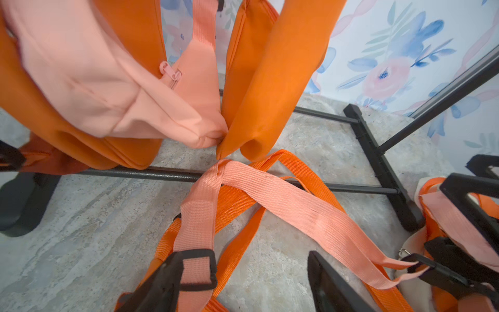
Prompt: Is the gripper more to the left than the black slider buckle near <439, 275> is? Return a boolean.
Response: true

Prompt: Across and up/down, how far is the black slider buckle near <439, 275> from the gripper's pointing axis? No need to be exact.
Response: right by 22 cm, down by 11 cm

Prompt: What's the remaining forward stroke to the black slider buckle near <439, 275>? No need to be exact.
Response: approx. 6 cm

